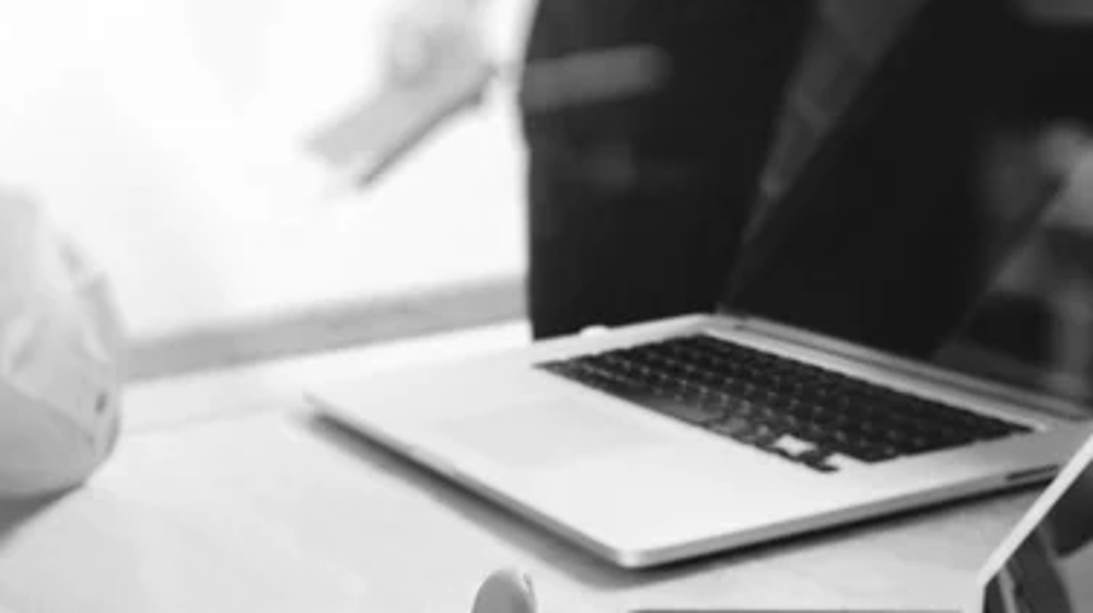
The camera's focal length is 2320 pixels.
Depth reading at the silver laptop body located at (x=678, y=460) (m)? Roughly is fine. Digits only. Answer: 1.02
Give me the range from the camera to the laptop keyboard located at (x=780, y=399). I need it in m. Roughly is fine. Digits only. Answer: 1.09
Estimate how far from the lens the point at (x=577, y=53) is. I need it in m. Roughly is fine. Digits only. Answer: 1.46
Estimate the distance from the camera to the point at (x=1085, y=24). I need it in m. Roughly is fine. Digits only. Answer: 1.05
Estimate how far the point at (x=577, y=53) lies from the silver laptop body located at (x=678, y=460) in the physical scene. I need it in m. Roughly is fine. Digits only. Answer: 0.51
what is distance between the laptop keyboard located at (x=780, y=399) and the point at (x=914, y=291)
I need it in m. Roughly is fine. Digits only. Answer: 0.11
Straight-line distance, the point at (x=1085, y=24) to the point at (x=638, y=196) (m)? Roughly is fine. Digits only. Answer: 0.42
